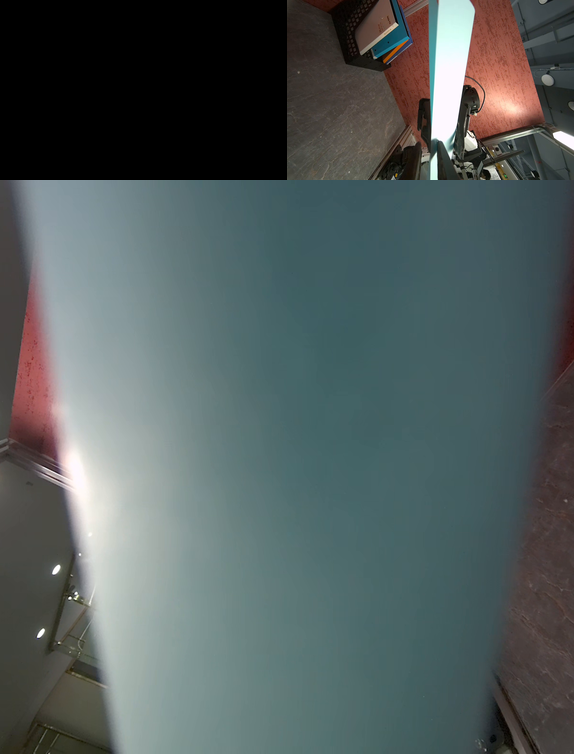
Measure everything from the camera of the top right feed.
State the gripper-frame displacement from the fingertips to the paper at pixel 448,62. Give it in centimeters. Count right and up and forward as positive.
(1.3, 7.2, 0.7)
